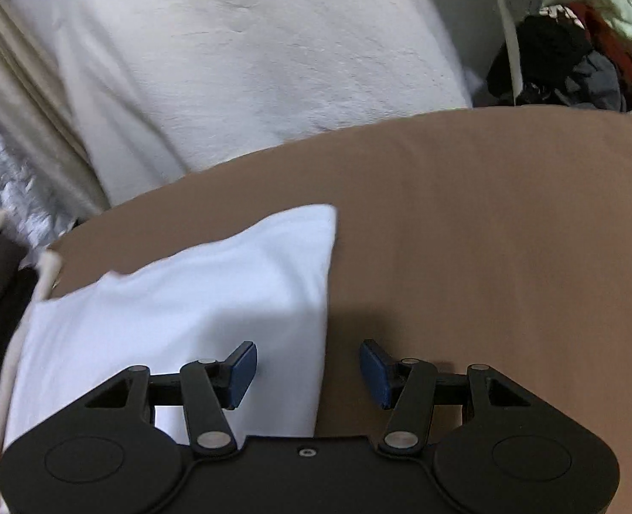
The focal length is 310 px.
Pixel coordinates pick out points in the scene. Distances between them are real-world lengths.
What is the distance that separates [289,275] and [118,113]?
0.577 meters

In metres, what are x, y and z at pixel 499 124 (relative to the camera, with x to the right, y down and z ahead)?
(0.145, -0.107, 0.209)

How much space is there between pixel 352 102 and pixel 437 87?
0.412 ft

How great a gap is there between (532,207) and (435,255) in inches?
2.70

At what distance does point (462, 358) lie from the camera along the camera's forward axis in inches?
4.86

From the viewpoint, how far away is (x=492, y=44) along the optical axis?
0.472m

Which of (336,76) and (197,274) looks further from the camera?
(336,76)

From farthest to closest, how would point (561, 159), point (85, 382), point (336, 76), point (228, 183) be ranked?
point (336, 76)
point (228, 183)
point (85, 382)
point (561, 159)

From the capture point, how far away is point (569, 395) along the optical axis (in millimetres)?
91

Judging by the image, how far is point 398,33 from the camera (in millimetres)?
351

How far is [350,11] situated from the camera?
34.0cm

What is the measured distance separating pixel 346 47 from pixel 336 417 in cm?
43.6

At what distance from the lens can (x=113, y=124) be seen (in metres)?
0.546

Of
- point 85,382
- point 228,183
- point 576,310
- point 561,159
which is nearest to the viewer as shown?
point 576,310

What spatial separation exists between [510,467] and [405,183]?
18.9cm

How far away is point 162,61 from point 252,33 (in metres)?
0.148

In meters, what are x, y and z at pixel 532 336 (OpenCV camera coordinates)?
(0.095, 0.033, 0.114)

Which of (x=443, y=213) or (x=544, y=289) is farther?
(x=443, y=213)

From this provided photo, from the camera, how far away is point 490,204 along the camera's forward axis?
16.9 cm

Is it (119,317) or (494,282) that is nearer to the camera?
(494,282)

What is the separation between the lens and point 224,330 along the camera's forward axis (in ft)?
0.596

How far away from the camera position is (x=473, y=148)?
204 mm

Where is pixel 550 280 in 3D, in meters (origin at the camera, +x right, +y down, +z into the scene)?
(0.114, 0.009, 0.125)
